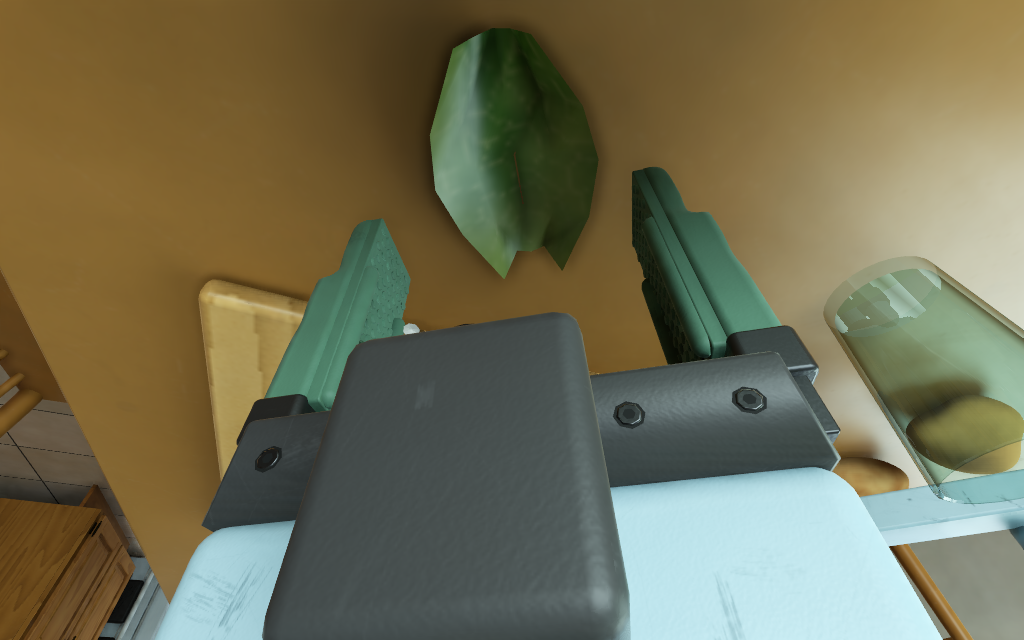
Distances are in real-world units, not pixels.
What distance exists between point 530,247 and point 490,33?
9.6 cm

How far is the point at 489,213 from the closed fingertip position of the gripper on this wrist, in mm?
60

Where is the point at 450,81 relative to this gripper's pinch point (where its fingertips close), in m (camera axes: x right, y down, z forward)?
(-0.022, -0.056, 0.007)

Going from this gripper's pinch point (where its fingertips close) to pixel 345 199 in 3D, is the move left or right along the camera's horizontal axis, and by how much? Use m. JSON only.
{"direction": "left", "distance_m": 0.080}

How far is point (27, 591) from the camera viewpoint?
5.552 ft

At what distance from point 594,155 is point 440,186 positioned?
0.217ft

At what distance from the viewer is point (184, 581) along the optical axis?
0.063m

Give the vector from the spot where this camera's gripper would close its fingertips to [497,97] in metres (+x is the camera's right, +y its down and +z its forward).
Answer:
(-0.006, -0.058, 0.024)

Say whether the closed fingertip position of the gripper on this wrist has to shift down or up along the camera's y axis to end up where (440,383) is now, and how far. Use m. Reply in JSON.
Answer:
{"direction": "down", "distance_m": 0.039}

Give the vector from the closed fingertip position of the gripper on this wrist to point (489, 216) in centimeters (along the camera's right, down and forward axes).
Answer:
(-1.0, -1.8, 5.6)

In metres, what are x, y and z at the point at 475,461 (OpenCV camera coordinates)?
(-0.004, 0.014, 0.044)

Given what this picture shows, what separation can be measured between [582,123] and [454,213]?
0.067 m

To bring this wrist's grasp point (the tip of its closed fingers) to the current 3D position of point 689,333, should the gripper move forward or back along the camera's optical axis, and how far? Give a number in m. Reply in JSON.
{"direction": "back", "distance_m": 0.063}

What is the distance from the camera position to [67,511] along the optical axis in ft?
6.208

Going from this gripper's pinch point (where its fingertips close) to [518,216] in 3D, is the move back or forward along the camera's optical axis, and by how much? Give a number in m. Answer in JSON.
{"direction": "forward", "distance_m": 0.066}

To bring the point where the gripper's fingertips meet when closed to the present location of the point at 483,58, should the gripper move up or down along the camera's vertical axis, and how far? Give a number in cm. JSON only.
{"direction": "up", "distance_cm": 7.0}

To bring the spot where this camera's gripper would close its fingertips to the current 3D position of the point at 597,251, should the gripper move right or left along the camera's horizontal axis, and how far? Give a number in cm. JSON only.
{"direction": "right", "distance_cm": 4.7}

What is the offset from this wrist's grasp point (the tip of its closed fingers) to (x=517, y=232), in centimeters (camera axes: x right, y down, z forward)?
(0.3, -1.3, 7.2)

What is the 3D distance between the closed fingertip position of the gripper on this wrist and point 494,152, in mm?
58

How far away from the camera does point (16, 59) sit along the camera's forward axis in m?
0.170
